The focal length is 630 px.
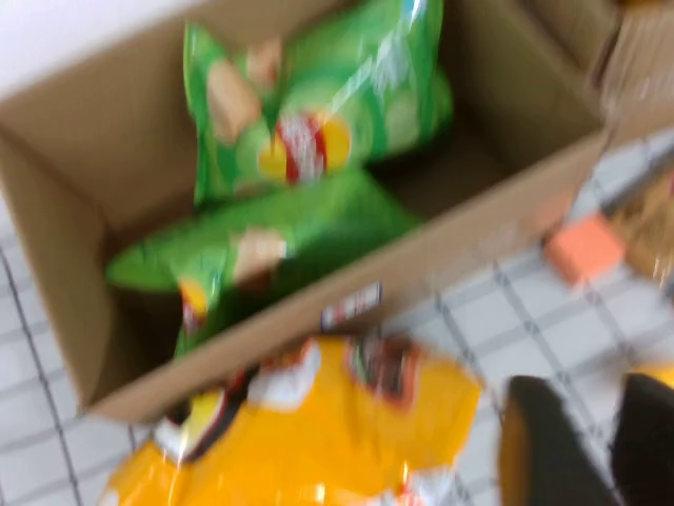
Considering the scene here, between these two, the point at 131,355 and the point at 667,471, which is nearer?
the point at 667,471

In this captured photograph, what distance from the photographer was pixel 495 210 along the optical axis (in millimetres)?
368

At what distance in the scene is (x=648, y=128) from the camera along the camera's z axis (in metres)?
0.471

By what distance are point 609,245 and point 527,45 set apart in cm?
15.2

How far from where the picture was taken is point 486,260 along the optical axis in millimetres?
469

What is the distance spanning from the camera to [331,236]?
399mm

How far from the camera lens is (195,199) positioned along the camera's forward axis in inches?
18.88

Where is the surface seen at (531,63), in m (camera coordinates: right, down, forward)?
(0.126, -0.125, 0.410)

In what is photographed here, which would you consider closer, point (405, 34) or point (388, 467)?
point (388, 467)

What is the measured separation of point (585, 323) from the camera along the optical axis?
468mm

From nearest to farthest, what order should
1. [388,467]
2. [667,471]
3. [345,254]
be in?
1. [667,471]
2. [388,467]
3. [345,254]

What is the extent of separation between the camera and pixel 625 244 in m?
0.469

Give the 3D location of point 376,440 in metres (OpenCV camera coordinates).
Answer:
(0.023, 0.099, 0.349)

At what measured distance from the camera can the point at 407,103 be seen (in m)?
0.438

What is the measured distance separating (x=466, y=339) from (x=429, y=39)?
217 mm

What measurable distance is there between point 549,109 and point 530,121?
3.0 cm

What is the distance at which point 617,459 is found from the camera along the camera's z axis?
110 millimetres

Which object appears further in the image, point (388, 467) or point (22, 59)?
point (22, 59)

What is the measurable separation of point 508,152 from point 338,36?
0.536 ft

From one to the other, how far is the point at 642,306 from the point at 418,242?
0.215 m

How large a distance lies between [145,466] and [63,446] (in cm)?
14.2

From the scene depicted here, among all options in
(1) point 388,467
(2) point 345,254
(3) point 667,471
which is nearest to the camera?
(3) point 667,471

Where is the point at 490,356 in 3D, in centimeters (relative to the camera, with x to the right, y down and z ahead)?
(11.5, 7.2, 47.1)
